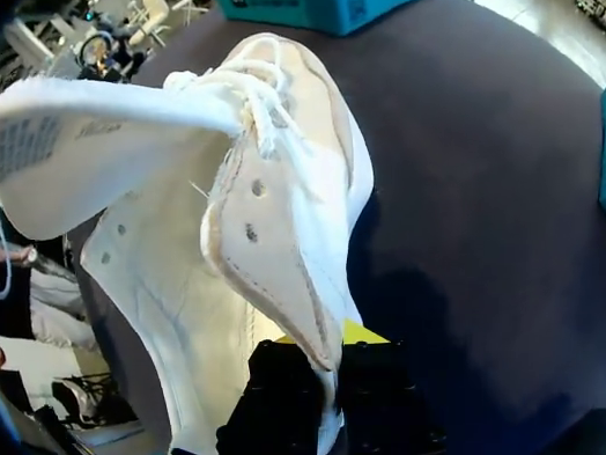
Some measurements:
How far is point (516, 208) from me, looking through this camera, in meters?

0.159 m

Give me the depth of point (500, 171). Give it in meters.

0.172 m

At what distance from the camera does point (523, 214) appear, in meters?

0.156 m

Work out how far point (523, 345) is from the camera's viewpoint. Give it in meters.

0.128 m

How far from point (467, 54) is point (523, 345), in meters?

0.355 m

